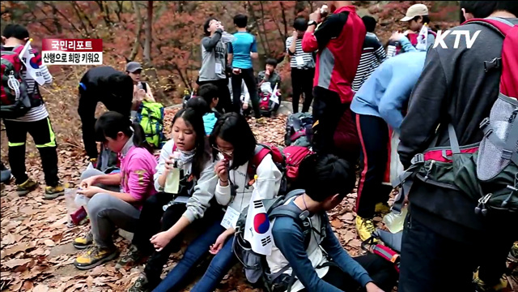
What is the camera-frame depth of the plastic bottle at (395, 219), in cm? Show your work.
Edge pixels: (406, 206), (390, 232)
Physical span across the line of sight ≈ 21.6 cm
Span in pixels = √((406 − 390)² + (232 − 206)²) = 31 px
Focal length ≈ 390 px
Depth = focal length × physical span / span in pixels = 390 × 21.6 / 31 = 271.7 cm
